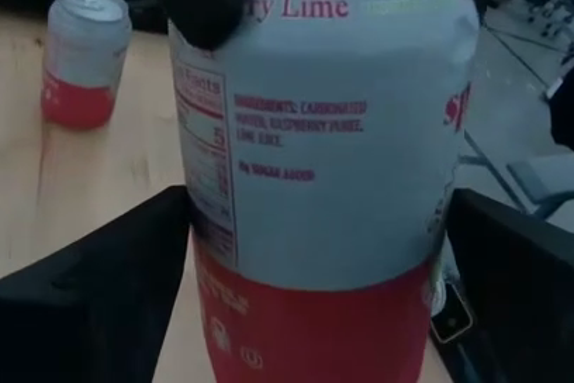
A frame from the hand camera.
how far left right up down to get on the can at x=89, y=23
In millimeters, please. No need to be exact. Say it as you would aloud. one hundred seventy-one millimetres to the left; fourteen millimetres up
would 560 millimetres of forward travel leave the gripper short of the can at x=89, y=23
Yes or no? no
